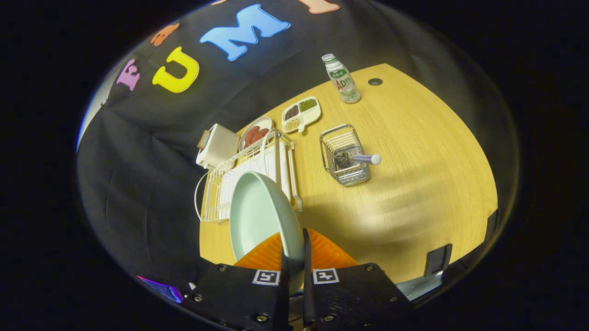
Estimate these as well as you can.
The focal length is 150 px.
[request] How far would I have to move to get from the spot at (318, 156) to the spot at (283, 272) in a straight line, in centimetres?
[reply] About 35.4 centimetres.
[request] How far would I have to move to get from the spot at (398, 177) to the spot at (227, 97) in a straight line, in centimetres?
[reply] About 83.9 centimetres.
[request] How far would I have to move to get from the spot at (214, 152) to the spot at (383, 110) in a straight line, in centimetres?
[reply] About 62.6 centimetres.
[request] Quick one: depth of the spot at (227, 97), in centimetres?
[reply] Around 64.2 centimetres.
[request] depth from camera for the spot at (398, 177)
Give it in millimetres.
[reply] 259 millimetres or so.
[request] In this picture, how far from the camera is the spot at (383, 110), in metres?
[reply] About 0.340 metres from the camera.
